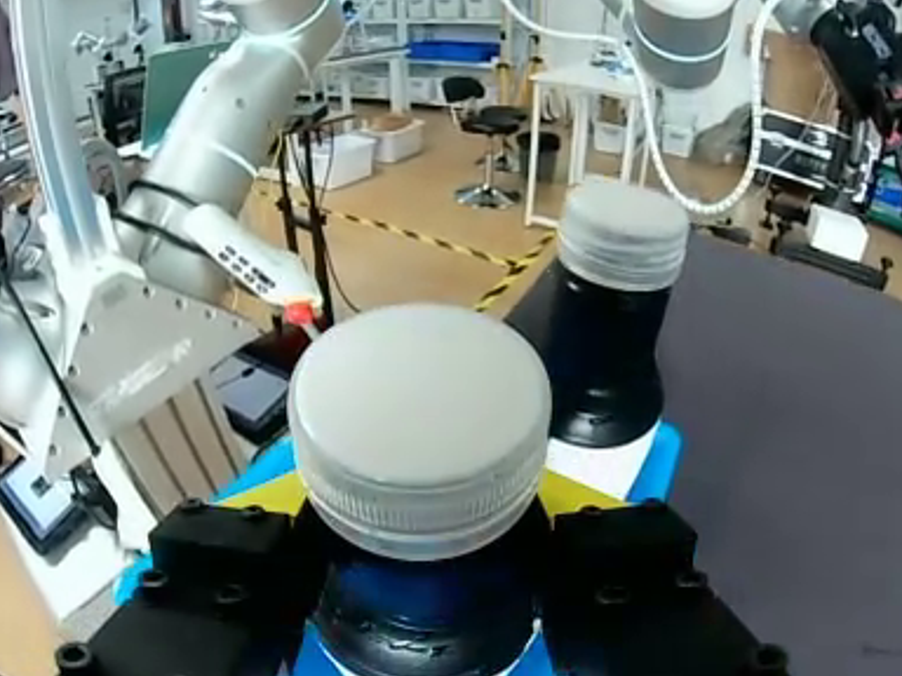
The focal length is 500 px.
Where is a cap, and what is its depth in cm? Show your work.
Pixel: (416, 400)
Edge pixels: (292, 433), (548, 433)
Span in pixels = 548 - 292 = 256 px
Actual span ≈ 4.0 cm
Depth = focal length · actual span / span in pixels = 500 · 4.0 / 256 = 7.8 cm
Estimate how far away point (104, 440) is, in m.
0.360
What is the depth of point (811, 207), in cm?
201.9
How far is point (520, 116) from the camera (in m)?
2.563
